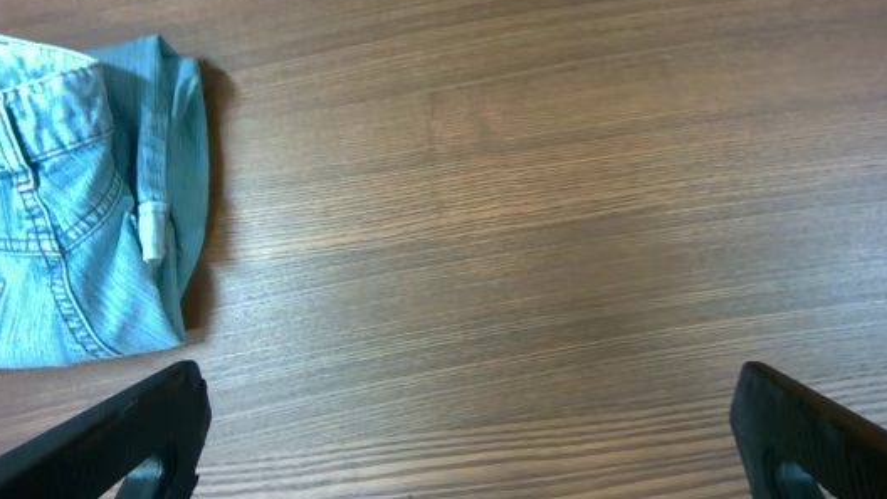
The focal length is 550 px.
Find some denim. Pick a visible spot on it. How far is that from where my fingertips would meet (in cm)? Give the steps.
Where the fingertips would meet: pixel (470, 391), depth ~ 9.5 cm
Denim: pixel (73, 136), depth ~ 28.9 cm
Ahead = object depth - fingertip depth = 28.9 - 9.5 = 19.4 cm
Right of the fingertips ~ -21.5 cm
Down from the fingertips ~ -6.6 cm
Straight-line distance = sqrt(ahead**2 + right**2 + down**2) = sqrt(19.4**2 + (-21.5)**2 + (-6.6)**2) = 29.7 cm
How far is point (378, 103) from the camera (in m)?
0.378
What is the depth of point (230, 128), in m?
0.374
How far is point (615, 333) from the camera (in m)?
0.348
